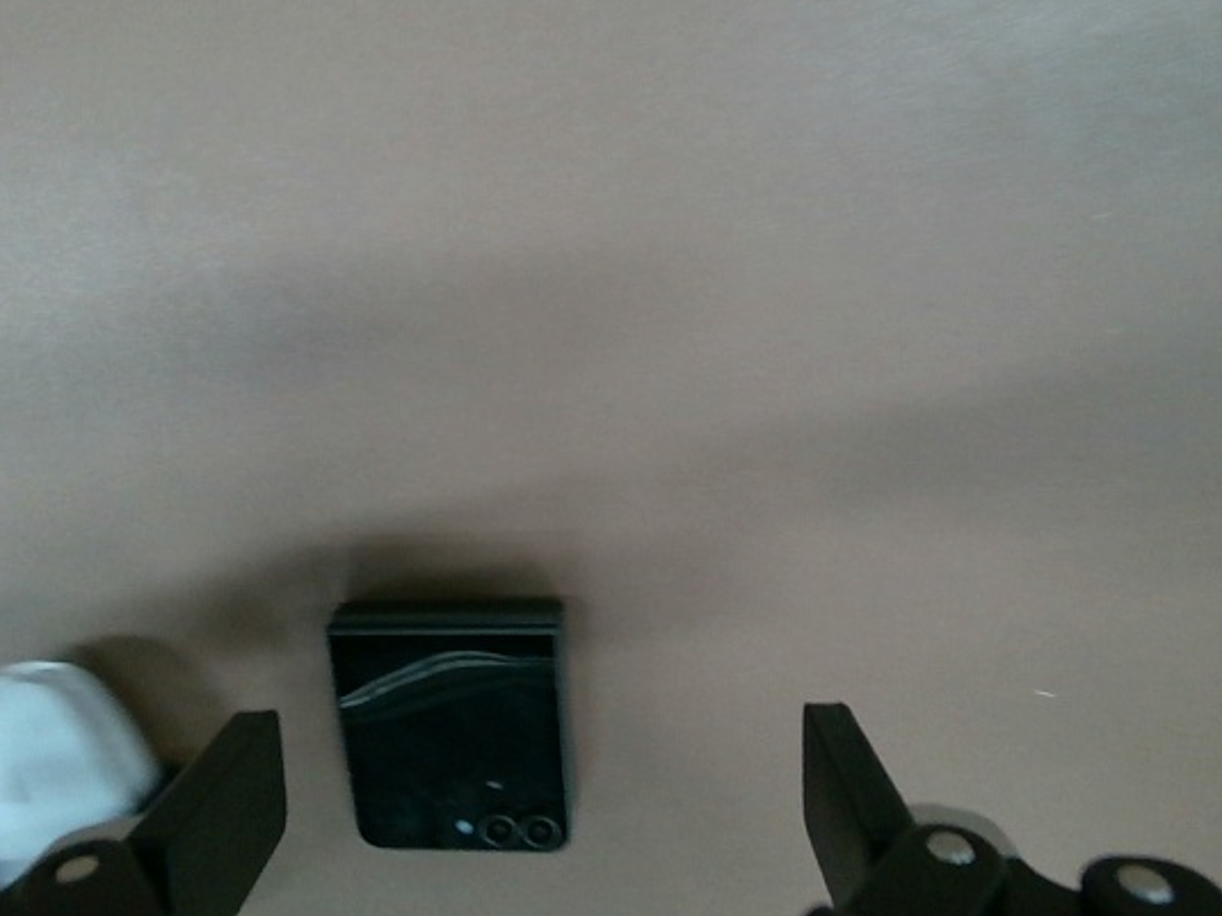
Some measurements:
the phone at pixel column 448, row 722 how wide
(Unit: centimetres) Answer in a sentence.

The estimated width of the phone at pixel column 448, row 722 is 6.7 centimetres.

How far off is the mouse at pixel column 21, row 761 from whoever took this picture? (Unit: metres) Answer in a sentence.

The mouse at pixel column 21, row 761 sits 0.257 metres from the camera.

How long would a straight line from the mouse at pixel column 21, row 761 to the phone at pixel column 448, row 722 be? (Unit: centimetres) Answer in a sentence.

A string stretched from the mouse at pixel column 21, row 761 to the phone at pixel column 448, row 722 would measure 12.6 centimetres.

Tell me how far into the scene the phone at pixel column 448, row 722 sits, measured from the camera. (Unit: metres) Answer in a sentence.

The estimated depth of the phone at pixel column 448, row 722 from the camera is 0.261 metres.

